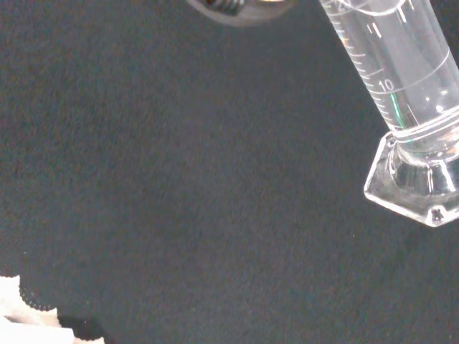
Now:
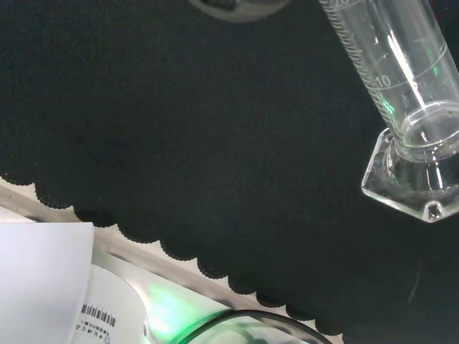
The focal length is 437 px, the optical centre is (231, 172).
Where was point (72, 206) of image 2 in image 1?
[55, 309]
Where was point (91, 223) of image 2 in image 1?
[71, 330]
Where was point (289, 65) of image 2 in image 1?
[313, 156]
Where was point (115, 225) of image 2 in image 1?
[101, 339]
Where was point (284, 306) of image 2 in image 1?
out of view
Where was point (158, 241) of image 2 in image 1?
out of view
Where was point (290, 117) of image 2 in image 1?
[315, 218]
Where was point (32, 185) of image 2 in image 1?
[17, 278]
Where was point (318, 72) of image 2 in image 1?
[346, 166]
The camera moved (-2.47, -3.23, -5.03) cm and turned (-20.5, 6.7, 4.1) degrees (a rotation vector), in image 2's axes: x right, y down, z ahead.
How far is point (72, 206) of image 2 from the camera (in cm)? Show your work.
Match in image 1: (55, 309)
Lens distortion: small
With the camera's turn undone = (55, 309) rotated by (20.5, -6.7, -4.1) degrees = (8, 165)
Parallax in x = 8 − 72 = -64 px
Pixels from centre = 8 − 231 = -223 px
Depth = (focal length × move right − pixels from centre × move ahead) ÷ parallax = (437 × (-2.47) − (-223) × (-5.03)) ÷ (-64) = (-1079.39 − 1121.69) ÷ (-64) = -2201.08 ÷ (-64) = 34.4 cm
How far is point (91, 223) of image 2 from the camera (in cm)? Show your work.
Match in image 1: (71, 330)
Lens distortion: small
With the camera's turn undone = (71, 330) rotated by (20.5, -6.7, -4.1) degrees = (29, 183)
Parallax in x = 29 − 91 = -62 px
Pixels from centre = 29 − 231 = -202 px
Depth = (focal length × move right − pixels from centre × move ahead) ÷ parallax = (437 × (-2.47) − (-202) × (-5.03)) ÷ (-62) = (-1079.39 − 1016.06) ÷ (-62) = -2095.45 ÷ (-62) = 33.8 cm
